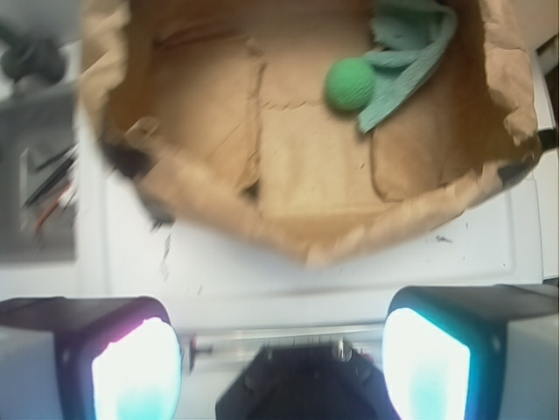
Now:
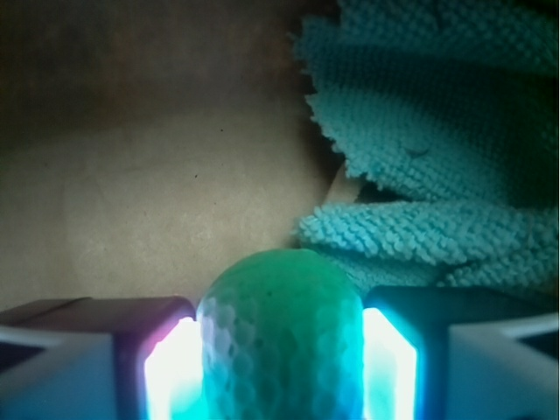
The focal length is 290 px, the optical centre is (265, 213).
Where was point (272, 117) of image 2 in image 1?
[359, 26]
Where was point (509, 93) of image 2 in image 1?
[423, 21]
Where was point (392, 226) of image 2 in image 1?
[384, 56]
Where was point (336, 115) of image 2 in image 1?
[376, 26]
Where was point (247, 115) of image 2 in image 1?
[351, 25]
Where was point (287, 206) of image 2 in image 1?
[358, 55]
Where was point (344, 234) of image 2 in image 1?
[371, 59]
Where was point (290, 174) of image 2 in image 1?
[361, 45]
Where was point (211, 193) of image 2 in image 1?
[335, 48]
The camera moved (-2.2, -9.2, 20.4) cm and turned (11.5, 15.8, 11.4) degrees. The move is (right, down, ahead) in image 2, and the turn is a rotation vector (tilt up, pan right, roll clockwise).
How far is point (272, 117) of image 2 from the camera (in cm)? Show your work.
In image 1: (359, 26)
Lens distortion: too large to triangulate
Depth ≈ 8.2 cm
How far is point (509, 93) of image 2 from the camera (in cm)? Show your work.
In image 1: (423, 21)
Lens distortion: too large to triangulate
Depth ≈ 5.7 cm
